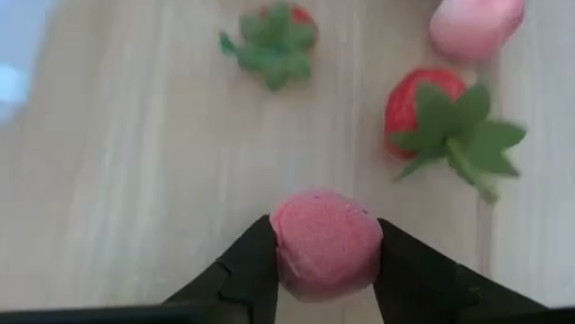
Q1. Are the camera and the spot at pixel (495, 150) separated by more than 5.7 centimetres? True or false?
A1. True.

Q2. please estimate depth for the spot at pixel (540, 171)
(Unit: centimetres)
A2. About 13.2 centimetres from the camera.

Q3. Is the spot at pixel (85, 101) less than 21 centimetres out from the lens? True or false?
A3. True.

Q4. Can you tell if the spot at pixel (28, 201) is more than 30 centimetres away from the camera? True or false?
A4. False.

Q5. Let me know the depth of the spot at pixel (233, 46). (Unit: centimetres)
A5. Maybe 13.0 centimetres.

Q6. From the camera, how far is the spot at pixel (54, 88) (centimetres)?
A6. About 12.8 centimetres.

